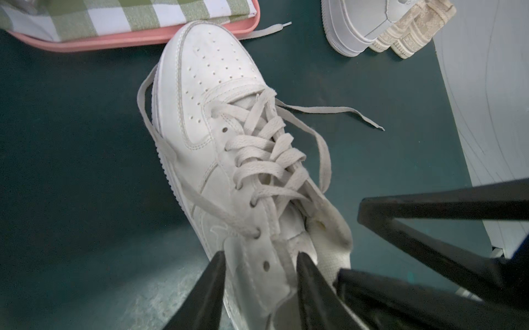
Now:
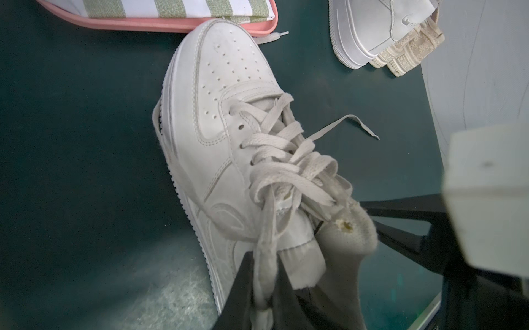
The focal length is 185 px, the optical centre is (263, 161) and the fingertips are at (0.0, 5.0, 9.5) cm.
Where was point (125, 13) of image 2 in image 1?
[96, 32]
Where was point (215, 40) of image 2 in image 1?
[194, 43]
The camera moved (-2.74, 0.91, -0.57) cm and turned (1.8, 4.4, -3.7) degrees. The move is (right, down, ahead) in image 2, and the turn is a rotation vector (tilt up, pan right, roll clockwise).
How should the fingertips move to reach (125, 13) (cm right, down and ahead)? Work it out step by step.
Match in image 1: (96, 32)
Lens distortion: small
With the camera's turn undone = (96, 32) rotated by (-1.8, -4.4, 3.7) degrees = (82, 20)
Shift in x = 82 - 125 = -43 px
Pixels from centre = 82 - 263 = -181 px
Depth = (focal length · move right - pixels from centre · move ahead) / shift = (185 · (-2.74) - (-181) · (-0.57)) / (-43) = (-506.9 - 103.17) / (-43) = -610.07 / (-43) = 14.2 cm
Right of the camera ≈ -10.6 cm
Down from the camera ≈ -10.7 cm
From the fingertips = (right, down, depth) - fingertips = (-10.6, -10.7, 14.2) - (0.0, 5.0, 9.5) = (-10.6, -15.7, 4.7) cm
Is that point where the fingertips would close? no
